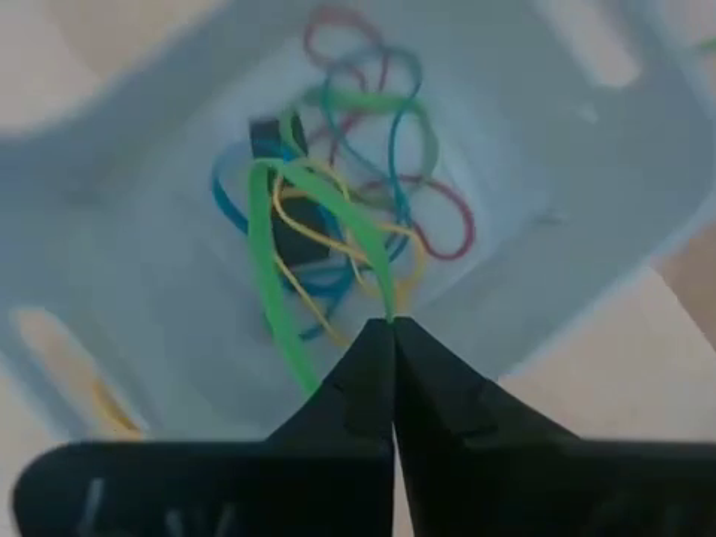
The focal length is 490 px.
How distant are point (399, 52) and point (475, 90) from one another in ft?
0.12

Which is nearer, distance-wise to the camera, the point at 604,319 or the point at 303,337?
the point at 303,337

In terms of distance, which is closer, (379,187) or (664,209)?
(664,209)

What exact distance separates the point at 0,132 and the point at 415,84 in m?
0.17

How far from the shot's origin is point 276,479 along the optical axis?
0.03 m

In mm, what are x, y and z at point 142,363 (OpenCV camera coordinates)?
(-87, 38, 189)

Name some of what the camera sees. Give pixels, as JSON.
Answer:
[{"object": "green rubber band", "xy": [264, 239]}]

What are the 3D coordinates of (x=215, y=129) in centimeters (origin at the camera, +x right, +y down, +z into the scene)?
(-5.8, -5.6, 19.2)

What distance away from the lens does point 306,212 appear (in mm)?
190

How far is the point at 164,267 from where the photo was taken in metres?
0.19

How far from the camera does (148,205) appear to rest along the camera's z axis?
190 mm

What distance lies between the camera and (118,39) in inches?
7.40

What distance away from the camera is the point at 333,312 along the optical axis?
0.20 m

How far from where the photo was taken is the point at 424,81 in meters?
0.20

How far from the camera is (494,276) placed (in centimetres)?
20.2

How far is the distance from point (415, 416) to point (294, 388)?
0.13 meters

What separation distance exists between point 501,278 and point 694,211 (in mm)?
71

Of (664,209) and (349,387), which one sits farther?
(664,209)
